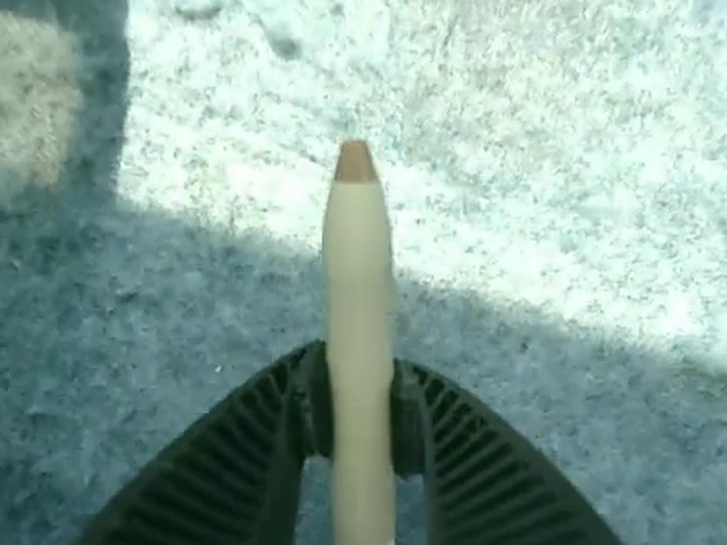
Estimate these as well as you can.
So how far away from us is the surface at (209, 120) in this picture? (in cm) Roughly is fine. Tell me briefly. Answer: Maybe 17 cm.
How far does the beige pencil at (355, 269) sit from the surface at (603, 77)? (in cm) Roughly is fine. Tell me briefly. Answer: 10 cm
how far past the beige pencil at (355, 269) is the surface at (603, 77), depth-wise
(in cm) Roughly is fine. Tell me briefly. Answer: About 6 cm further away.
